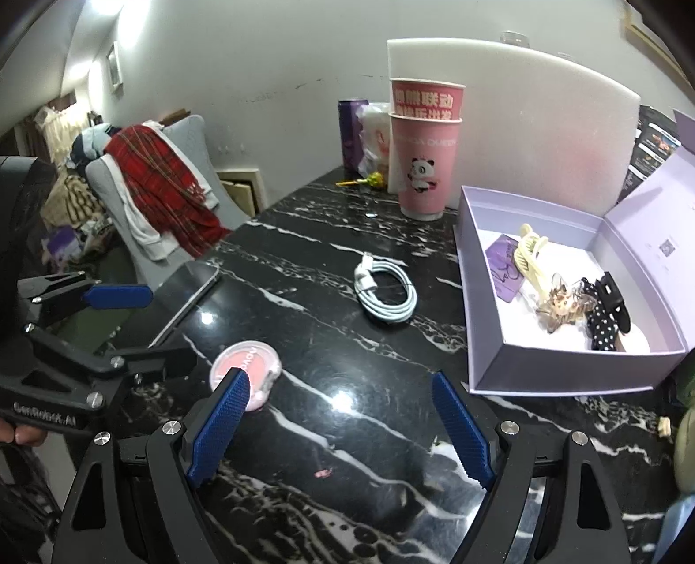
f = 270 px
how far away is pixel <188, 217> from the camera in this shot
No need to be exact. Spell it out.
seventy-four centimetres
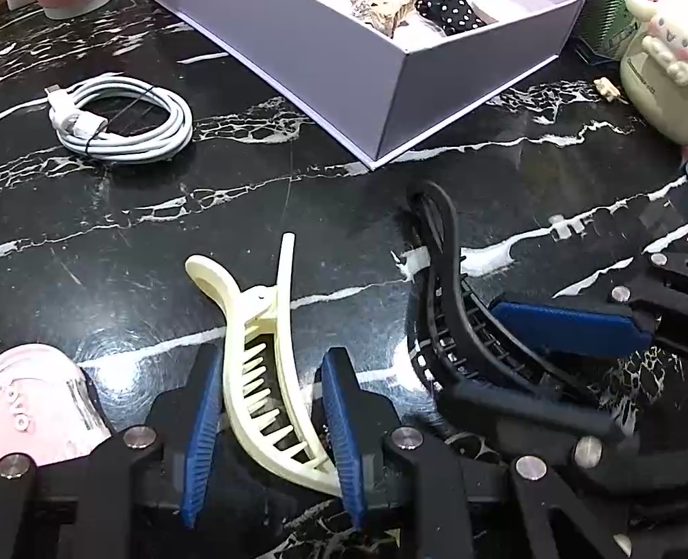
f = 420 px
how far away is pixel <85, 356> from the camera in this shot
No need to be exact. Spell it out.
twelve centimetres
